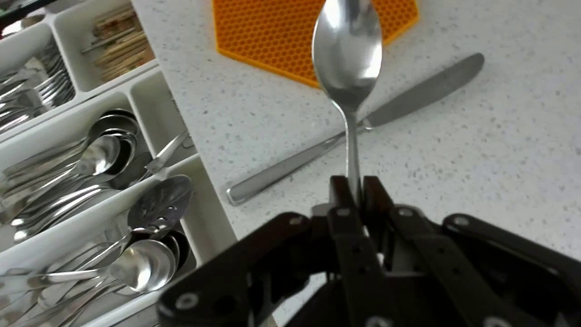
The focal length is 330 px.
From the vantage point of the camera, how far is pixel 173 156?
0.393 meters

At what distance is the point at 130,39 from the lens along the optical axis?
44.8cm

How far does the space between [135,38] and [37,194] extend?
0.235 m

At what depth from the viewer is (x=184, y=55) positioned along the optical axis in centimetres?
28.1

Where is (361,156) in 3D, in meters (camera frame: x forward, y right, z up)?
(0.259, 0.054, 0.006)

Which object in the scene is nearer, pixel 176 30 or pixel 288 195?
pixel 288 195

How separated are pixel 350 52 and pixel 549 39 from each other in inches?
8.01

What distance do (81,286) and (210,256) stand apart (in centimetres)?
16.5

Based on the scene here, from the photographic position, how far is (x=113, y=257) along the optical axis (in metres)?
0.399

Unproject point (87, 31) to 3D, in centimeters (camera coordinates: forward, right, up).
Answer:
(45.3, -27.8, 18.2)

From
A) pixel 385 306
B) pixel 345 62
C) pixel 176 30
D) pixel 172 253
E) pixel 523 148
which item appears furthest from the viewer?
pixel 172 253

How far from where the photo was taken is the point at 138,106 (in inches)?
15.98

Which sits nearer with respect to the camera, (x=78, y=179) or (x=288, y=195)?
(x=288, y=195)

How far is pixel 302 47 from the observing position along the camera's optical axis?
0.270 m

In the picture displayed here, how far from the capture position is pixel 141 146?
0.406 m

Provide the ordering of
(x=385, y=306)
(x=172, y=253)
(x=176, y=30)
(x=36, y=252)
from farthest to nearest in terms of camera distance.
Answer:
1. (x=36, y=252)
2. (x=172, y=253)
3. (x=176, y=30)
4. (x=385, y=306)

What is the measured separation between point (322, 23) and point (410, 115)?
4.61 inches

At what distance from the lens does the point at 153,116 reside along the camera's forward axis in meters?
0.417

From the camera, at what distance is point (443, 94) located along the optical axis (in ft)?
0.857

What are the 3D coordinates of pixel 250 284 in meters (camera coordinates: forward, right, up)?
(0.095, -0.012, -0.034)

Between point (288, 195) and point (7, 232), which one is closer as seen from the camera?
point (288, 195)

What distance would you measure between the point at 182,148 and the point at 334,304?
13.76 inches
